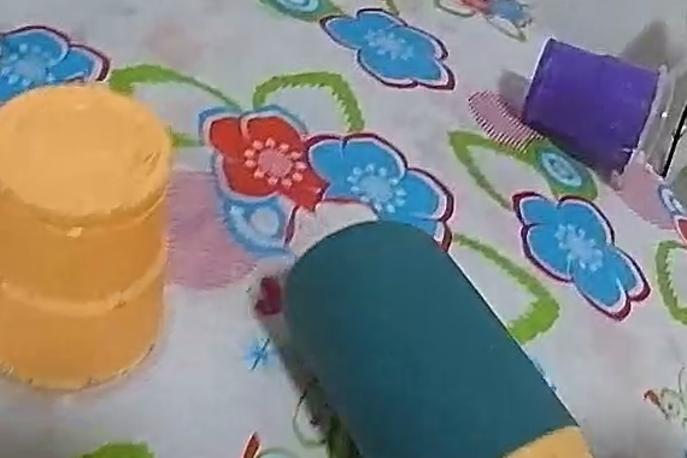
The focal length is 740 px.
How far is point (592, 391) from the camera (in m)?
0.294
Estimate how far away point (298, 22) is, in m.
0.430
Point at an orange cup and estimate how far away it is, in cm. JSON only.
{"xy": [64, 277], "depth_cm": 19.4}
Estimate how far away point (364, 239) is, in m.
0.240
